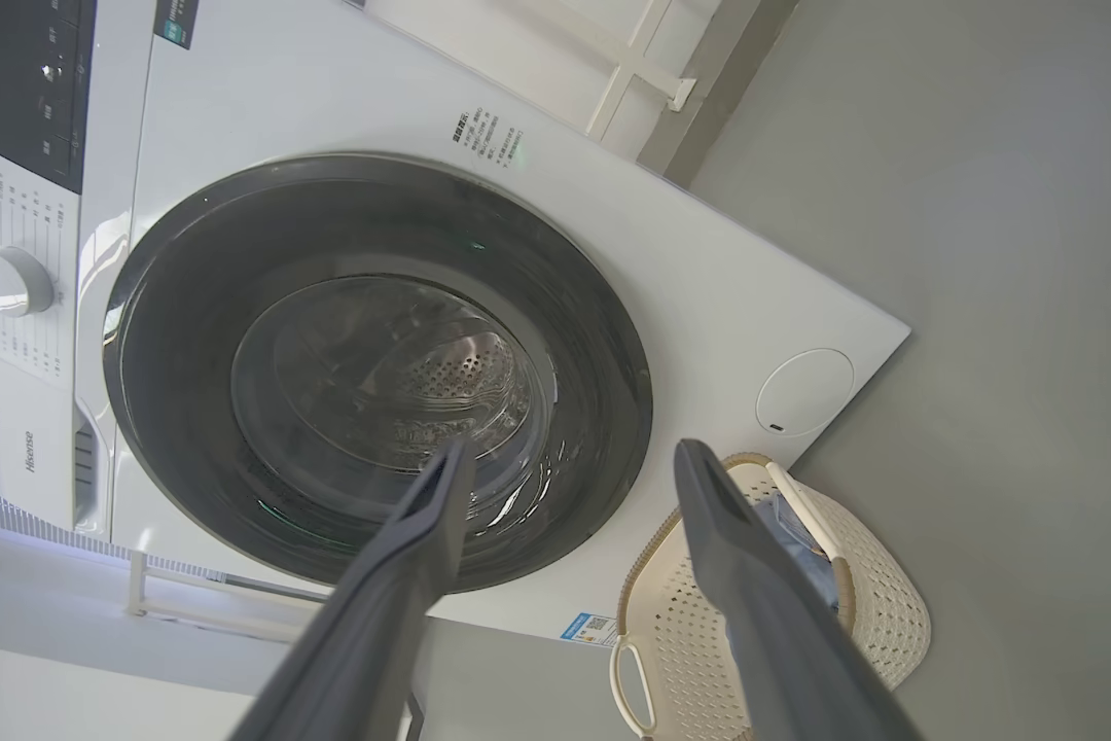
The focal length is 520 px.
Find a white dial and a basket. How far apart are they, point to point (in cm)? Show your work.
White dial: at (12, 281), depth: about 37.9 cm
Basket: at (671, 624), depth: about 58.8 cm
Difference across the image: about 66.0 cm
Depth difference = 58.8 - 37.9 = 20.9 cm
Straight-line distance = sqrt(difference across the image^2 + depth difference^2) = sqrt(66.0^2 + 20.9^2) = 69.2 cm
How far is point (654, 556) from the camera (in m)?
0.583
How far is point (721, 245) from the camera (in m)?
0.427
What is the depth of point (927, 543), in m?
0.436
